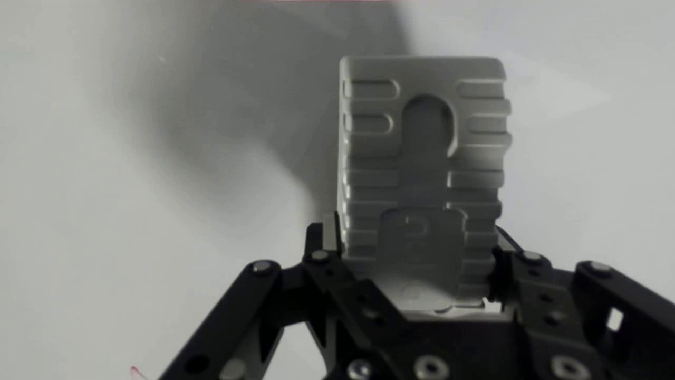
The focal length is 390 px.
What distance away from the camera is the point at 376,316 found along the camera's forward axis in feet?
0.30

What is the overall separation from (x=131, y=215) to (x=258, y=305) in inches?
4.88

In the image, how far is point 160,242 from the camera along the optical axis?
0.20 meters

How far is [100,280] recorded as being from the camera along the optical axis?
0.20m

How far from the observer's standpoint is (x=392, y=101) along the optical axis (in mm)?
125

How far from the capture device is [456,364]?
0.08 meters

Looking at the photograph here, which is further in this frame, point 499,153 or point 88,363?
point 88,363

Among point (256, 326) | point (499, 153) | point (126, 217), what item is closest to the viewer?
point (256, 326)

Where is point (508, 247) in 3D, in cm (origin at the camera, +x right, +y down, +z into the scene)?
(6.1, 2.0, 13.7)

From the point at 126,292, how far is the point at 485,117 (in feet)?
0.62

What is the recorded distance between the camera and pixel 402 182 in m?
0.13

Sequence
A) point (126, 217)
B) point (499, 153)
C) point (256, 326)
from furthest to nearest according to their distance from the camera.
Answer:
1. point (126, 217)
2. point (499, 153)
3. point (256, 326)

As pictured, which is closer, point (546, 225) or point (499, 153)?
point (499, 153)

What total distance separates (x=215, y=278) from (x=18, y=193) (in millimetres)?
103

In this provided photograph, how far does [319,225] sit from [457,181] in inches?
2.23

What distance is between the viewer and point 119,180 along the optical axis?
18.8 centimetres

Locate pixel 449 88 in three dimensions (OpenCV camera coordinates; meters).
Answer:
(0.036, -0.033, 0.125)

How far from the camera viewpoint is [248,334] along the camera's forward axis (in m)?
0.09

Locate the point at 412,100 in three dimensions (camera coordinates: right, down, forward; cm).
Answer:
(2.4, -3.0, 12.6)

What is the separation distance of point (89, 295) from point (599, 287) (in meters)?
0.22

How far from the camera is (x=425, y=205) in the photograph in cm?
13.1

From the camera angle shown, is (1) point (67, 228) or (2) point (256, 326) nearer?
(2) point (256, 326)

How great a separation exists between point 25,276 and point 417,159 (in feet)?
0.67
